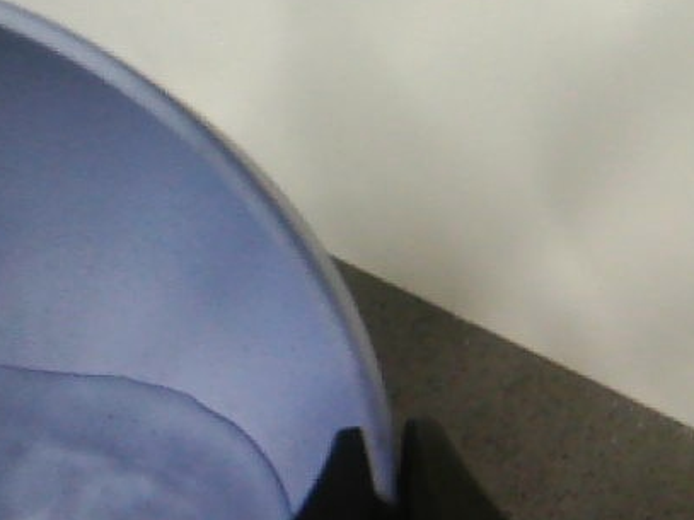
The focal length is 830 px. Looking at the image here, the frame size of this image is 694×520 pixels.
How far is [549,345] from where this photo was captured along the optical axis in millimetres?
417

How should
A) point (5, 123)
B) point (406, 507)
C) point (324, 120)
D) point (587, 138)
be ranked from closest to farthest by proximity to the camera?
point (406, 507) → point (5, 123) → point (587, 138) → point (324, 120)

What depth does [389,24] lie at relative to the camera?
340 mm

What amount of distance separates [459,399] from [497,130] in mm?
132

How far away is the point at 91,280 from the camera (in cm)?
15.0

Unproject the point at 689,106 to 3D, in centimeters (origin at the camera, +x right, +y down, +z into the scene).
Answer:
(11.9, -5.3, 28.5)

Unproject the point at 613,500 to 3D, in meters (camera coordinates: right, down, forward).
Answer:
(0.115, 0.104, 0.357)

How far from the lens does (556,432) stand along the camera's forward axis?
381 millimetres

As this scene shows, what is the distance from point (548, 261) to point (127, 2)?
247 millimetres

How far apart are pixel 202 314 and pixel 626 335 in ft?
0.917

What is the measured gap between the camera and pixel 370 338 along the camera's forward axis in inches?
16.66

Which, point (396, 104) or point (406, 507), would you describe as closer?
point (406, 507)

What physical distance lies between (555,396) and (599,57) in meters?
0.171

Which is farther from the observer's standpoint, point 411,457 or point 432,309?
point 432,309

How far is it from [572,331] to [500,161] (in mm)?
100

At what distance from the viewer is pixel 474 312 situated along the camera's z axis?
17.14 inches

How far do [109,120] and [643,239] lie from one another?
25.8 cm

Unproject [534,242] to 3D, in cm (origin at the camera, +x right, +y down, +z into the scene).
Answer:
(8.5, -0.8, 37.4)

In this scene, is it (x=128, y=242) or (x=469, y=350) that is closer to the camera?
(x=128, y=242)

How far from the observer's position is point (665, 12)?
268 mm

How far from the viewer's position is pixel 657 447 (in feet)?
1.220

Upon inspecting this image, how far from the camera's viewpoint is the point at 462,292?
0.430 m

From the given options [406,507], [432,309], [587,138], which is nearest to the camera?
[406,507]
